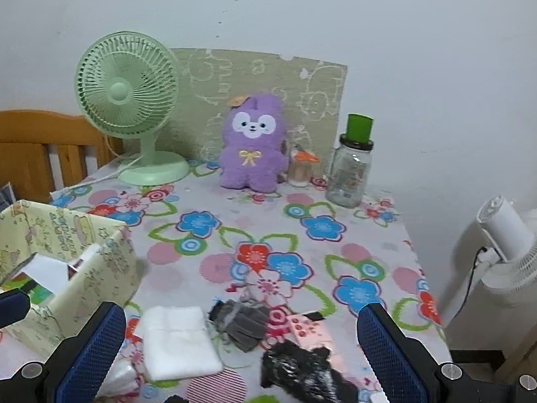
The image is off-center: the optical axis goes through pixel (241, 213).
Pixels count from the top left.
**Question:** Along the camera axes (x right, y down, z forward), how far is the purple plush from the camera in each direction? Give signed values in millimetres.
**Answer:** (24, -125, 614)

